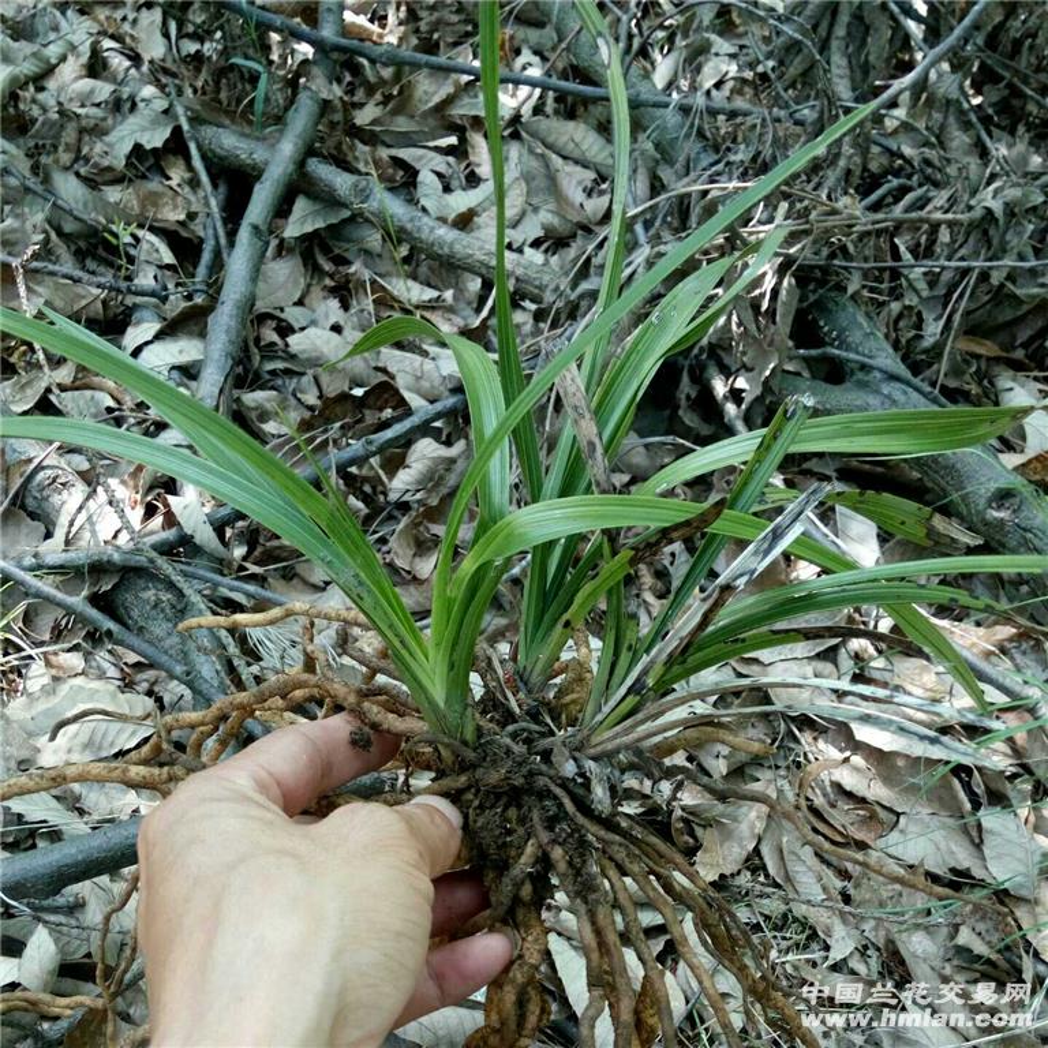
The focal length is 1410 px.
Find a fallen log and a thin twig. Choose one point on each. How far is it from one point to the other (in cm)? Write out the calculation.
Fallen log: at (377, 209), depth ≈ 71.7 cm
Thin twig: at (927, 265), depth ≈ 66.7 cm
Difference in the image plane ≈ 26.9 cm
Depth difference = 71.7 - 66.7 = 5.0 cm
Straight-line distance = √(difference in the image plane² + depth difference²) = √(26.9² + 5.0²) = 27.4 cm
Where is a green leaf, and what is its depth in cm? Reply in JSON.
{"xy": [853, 438], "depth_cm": 41.8}
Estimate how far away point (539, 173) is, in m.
0.783
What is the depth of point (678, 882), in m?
0.438
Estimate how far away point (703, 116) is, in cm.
71.9
